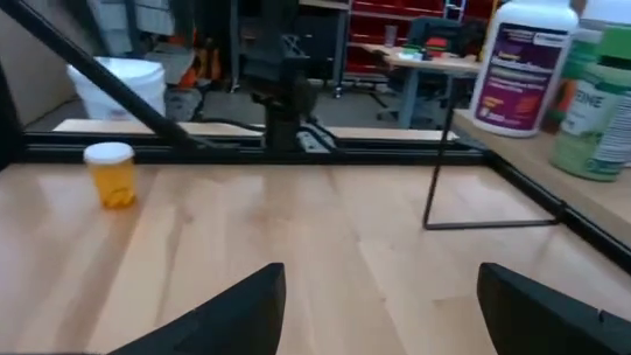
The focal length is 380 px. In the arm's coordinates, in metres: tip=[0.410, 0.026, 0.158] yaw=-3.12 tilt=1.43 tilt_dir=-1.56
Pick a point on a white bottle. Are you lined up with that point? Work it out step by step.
White bottle: pixel (533, 23)
Spot straight below the gripper: below the picture
Error right in the picture ≈ 0.127 m
Error up in the picture ≈ 0.231 m
Picture right, in the arm's axes = (cos(yaw), sin(yaw)) = (cos(-3.12), sin(-3.12)) = (-1.000, -0.022)
Picture up, in the arm's axes = (-sin(yaw), cos(yaw)) = (0.022, -1.000)
Move = error right × picture right + error up × picture up = 0.127 × (-1.000, -0.022) + 0.231 × (0.022, -1.000) = (-0.122, -0.234) m
Goal = tip + move = (0.410, 0.026) + (-0.122, -0.234) = (0.288, -0.208) m
Distance to move = √((-0.122)² + (-0.234)²) = 0.264 m
Lined up (within 0.02 m)? 0.264 ≥ 0.02, so no
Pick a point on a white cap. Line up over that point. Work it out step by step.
White cap: pixel (111, 152)
Spot straight below the gripper: below the picture
Error right in the picture ≈ -0.257 m
Error up in the picture ≈ 0.295 m
Picture right, in the arm's axes = (cos(yaw), sin(yaw)) = (cos(-3.12), sin(-3.12)) = (-1.000, -0.022)
Picture up, in the arm's axes = (-sin(yaw), cos(yaw)) = (0.022, -1.000)
Move = error right × picture right + error up × picture up = -0.257 × (-1.000, -0.022) + 0.295 × (0.022, -1.000) = (0.263, -0.289) m
Goal = tip + move = (0.410, 0.026) + (0.263, -0.289) = (0.673, -0.263) m
Distance to move = √(0.263² + (-0.289)²) = 0.391 m
Lined up to begin with (within 0.02 m)? 0.391 ≥ 0.02, so no
